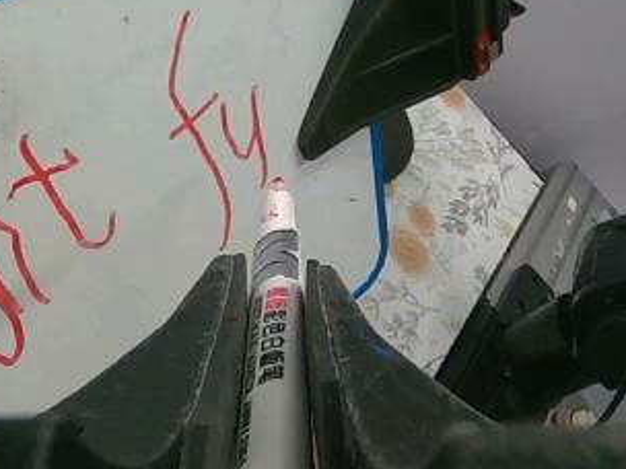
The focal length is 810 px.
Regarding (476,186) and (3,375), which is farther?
(476,186)

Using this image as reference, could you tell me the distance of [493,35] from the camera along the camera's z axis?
341 millimetres

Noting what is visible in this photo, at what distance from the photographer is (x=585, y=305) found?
498 millimetres

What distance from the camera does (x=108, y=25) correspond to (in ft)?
0.79

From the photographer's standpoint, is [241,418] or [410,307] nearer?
[241,418]

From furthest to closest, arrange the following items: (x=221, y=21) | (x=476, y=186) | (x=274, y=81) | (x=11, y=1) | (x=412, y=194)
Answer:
(x=476, y=186)
(x=412, y=194)
(x=274, y=81)
(x=221, y=21)
(x=11, y=1)

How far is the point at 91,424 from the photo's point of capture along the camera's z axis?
0.07 meters

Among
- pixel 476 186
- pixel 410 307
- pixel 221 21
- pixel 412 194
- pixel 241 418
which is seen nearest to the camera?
pixel 241 418

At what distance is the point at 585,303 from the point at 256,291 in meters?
0.40

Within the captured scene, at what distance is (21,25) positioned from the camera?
0.22 m

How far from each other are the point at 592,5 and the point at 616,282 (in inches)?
13.17

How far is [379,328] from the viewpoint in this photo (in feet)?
1.72

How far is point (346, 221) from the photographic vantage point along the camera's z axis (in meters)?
0.36

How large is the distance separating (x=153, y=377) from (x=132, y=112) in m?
0.18

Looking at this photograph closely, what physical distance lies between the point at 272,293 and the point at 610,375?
42.5cm

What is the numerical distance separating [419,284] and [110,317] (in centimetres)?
32.9

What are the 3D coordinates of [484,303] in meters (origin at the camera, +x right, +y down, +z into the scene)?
(0.126, 0.050, 0.605)

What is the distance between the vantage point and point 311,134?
1.043ft

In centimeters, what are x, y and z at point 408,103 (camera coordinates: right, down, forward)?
(4.1, -5.6, 34.5)

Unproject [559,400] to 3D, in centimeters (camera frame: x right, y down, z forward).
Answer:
(16.7, 11.2, 56.2)

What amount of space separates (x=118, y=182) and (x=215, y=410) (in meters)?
0.19

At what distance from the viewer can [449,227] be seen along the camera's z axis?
0.63 metres

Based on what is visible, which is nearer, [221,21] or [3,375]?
[3,375]
